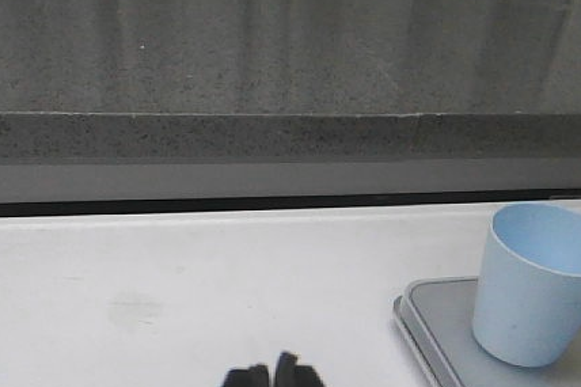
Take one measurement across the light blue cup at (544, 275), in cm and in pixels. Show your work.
Physical size ≈ 10.0 cm
Edges: (515, 365), (567, 209)
Size in pixels = sqrt((567 - 515)^2 + (365 - 209)^2) = 164 px
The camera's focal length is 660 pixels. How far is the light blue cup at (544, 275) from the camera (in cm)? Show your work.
Depth = focal length * physical size / size in pixels = 660 * 10.0 / 164 = 40.2 cm
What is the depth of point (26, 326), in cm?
46.6
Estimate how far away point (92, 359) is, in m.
0.445
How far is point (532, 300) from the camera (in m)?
0.378
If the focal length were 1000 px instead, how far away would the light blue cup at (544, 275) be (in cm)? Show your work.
Depth = focal length * physical size / size in pixels = 1000 * 10.0 / 164 = 61.0 cm
